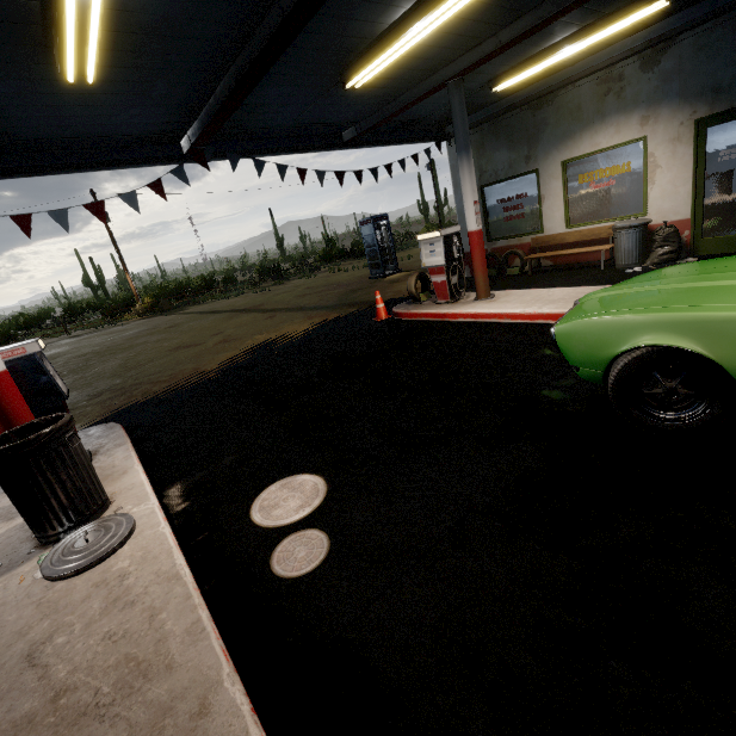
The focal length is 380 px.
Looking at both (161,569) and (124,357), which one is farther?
(124,357)

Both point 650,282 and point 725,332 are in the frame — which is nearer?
point 725,332

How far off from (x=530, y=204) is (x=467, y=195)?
156 inches

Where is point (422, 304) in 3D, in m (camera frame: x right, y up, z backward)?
(1.26, 1.47, -8.81)

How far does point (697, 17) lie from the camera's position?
6560mm

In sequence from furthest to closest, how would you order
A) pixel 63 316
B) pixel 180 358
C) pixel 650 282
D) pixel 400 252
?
pixel 63 316, pixel 400 252, pixel 180 358, pixel 650 282

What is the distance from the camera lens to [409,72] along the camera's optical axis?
250 inches

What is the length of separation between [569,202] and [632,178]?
136 centimetres

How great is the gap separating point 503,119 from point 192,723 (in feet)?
39.7

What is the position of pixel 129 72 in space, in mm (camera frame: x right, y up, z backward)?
(-2735, 3396, -4344)

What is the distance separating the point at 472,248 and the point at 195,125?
17.5 feet

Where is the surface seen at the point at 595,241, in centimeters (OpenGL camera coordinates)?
(550, 306, -925)

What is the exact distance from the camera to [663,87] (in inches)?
290

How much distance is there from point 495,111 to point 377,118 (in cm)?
372

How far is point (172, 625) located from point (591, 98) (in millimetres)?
11216

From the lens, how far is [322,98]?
21.4ft

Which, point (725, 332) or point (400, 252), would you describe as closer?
point (725, 332)

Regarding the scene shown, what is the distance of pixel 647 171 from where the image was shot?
26.3 ft

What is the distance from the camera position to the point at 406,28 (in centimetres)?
467

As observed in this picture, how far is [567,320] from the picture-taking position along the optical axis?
339 cm

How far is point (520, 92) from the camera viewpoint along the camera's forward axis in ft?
29.8

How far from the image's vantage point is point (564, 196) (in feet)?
30.7

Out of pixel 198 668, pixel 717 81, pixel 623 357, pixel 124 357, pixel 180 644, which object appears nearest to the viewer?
pixel 198 668
